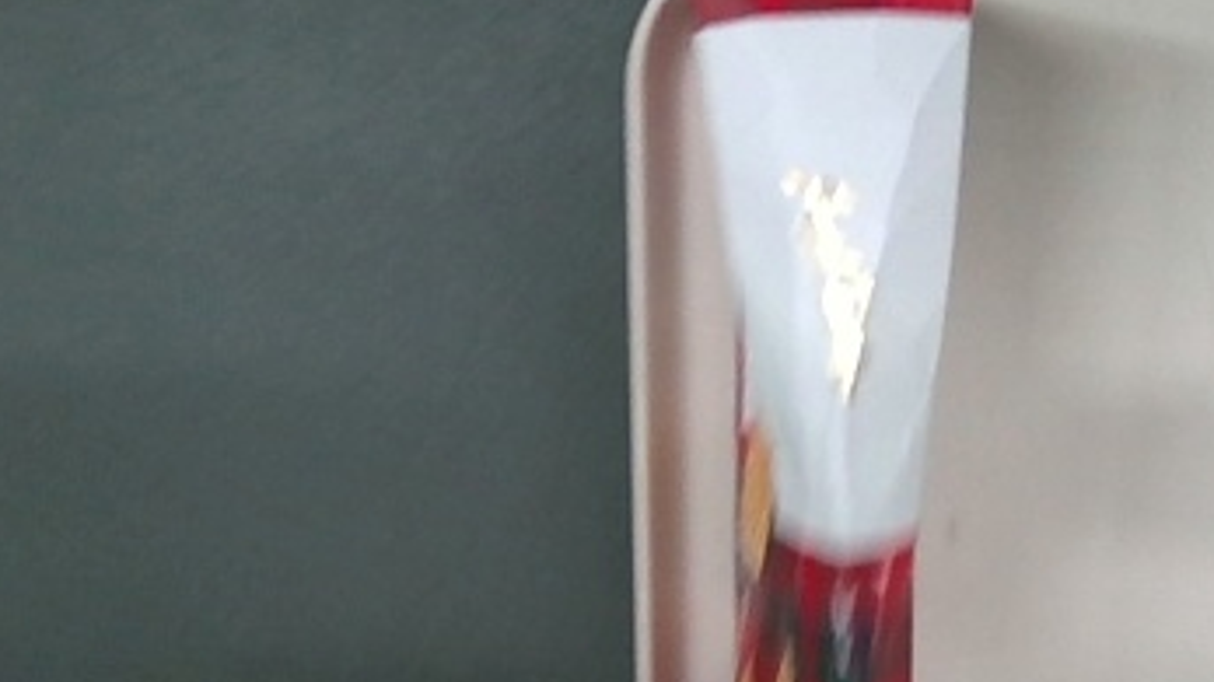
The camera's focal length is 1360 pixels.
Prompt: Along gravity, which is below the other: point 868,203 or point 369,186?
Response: point 369,186

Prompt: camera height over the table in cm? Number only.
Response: 30

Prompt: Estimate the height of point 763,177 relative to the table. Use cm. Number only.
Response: 11

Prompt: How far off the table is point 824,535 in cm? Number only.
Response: 11

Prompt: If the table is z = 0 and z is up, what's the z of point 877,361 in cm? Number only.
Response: 11

